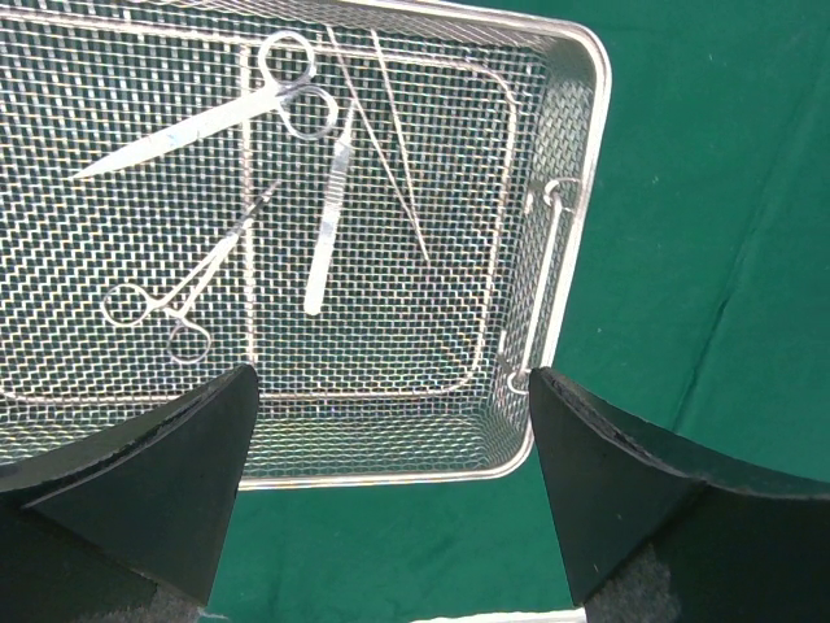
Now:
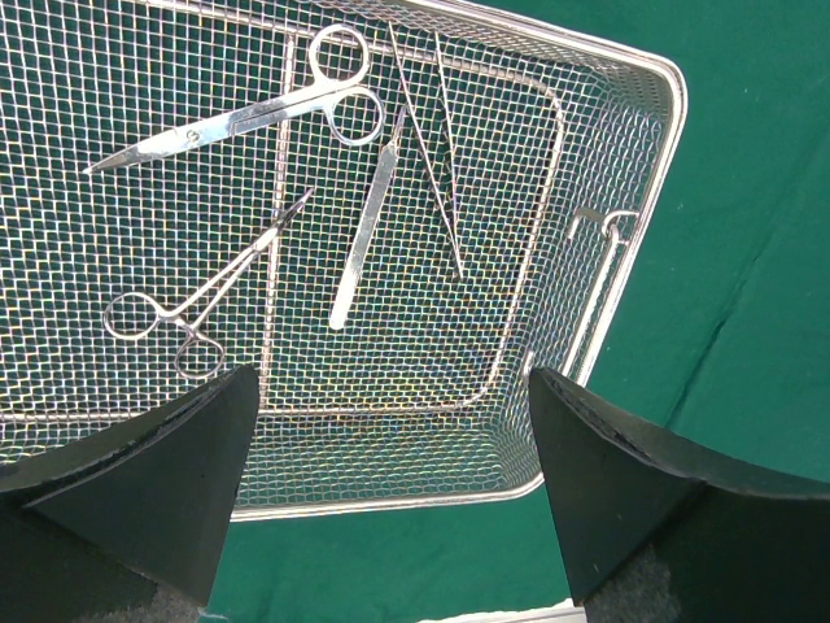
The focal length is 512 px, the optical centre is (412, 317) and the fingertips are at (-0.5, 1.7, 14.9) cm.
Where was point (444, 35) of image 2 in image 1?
[381, 31]
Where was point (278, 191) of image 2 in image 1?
[245, 186]
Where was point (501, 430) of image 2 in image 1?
[488, 414]
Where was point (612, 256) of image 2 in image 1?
[558, 223]
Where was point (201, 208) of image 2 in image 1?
[179, 205]
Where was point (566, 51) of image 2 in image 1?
[488, 29]
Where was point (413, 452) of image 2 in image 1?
[397, 434]
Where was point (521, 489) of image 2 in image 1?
[502, 469]
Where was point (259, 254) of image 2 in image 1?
[234, 245]
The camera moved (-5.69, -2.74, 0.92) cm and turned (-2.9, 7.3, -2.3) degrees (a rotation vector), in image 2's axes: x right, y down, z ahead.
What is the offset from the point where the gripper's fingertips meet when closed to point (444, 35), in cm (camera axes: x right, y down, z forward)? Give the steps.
Same point in image 1: (381, 31)
Lens distortion: small
Corrected for the turn = (381, 31) rotated by (2.9, -7.3, 2.3) degrees = (325, -11)
Disparity in x = 325 - 444 = -119 px
Pixels from centre = 325 - 412 = -87 px
Depth = (focal length * move right - pixels from centre * move ahead) / disparity = (512 * (-5.69) - (-87) * 0.92) / (-119) = (-2913.28 - (-80.04)) / (-119) = -2833.24 / (-119) = 23.8 cm
Right of the camera = (x - centre x) * depth / focal length = (444 - 412) * 23.8 / 512 = 1.5 cm
Down from the camera = (y - centre y) * depth / focal length = (35 - 317) * 23.8 / 512 = -13.1 cm
From the fingertips = (right, down, depth) - fingertips = (1.5, -13.1, 23.8) - (-0.5, 1.7, 14.9) = (2.0, -14.8, 8.9) cm
Between the fingers? no
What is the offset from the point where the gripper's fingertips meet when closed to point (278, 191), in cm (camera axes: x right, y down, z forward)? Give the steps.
Same point in image 1: (245, 186)
Lens distortion: small
Corrected for the turn = (245, 186) rotated by (2.9, -7.3, 2.3) degrees = (172, 142)
Disparity in x = 172 - 278 = -106 px
Pixels from centre = 172 - 412 = -240 px
Depth = (focal length * move right - pixels from centre * move ahead) / disparity = (512 * (-5.69) - (-240) * 0.92) / (-106) = (-2913.28 - (-220.8)) / (-106) = -2692.48 / (-106) = 25.4 cm
Right of the camera = (x - centre x) * depth / focal length = (278 - 412) * 25.4 / 512 = -6.6 cm
Down from the camera = (y - centre y) * depth / focal length = (191 - 317) * 25.4 / 512 = -6.3 cm
From the fingertips = (right, down, depth) - fingertips = (-6.6, -6.3, 25.4) - (-0.5, 1.7, 14.9) = (-6.1, -8.0, 10.5) cm
Between the fingers? no
